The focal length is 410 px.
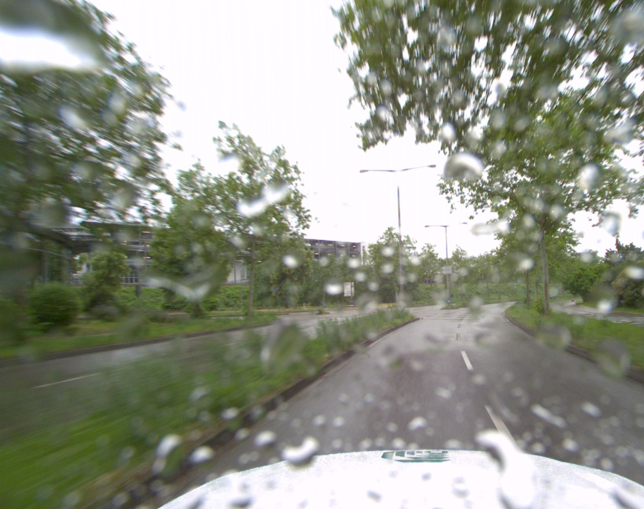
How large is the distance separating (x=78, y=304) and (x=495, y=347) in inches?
747

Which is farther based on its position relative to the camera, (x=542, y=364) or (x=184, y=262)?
(x=184, y=262)

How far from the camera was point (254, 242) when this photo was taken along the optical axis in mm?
28382

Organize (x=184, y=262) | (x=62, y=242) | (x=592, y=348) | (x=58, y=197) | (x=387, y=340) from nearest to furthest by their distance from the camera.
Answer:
(x=592, y=348), (x=387, y=340), (x=58, y=197), (x=62, y=242), (x=184, y=262)

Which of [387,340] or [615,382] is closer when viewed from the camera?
[615,382]

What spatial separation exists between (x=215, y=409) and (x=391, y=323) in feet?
50.2

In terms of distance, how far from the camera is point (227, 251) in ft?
99.1

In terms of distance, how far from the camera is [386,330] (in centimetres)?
1720

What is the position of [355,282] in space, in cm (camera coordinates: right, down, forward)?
(598, 474, 6859)

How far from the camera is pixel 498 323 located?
22317 mm

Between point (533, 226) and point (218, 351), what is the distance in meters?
25.6

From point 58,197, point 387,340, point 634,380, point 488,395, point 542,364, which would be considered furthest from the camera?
point 58,197

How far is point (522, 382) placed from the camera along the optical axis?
6625 millimetres

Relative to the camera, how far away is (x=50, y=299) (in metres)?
20.6

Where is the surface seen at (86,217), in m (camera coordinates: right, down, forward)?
(-8.34, -1.24, 17.48)

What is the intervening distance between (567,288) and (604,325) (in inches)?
1427

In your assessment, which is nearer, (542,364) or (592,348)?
(542,364)

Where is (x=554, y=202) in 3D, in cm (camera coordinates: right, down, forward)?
(1224, -281, 1985)

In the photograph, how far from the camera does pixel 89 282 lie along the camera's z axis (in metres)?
57.5

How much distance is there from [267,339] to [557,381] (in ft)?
22.0

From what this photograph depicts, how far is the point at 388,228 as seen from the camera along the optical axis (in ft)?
184

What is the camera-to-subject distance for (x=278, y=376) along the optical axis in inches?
264

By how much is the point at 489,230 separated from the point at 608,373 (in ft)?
102
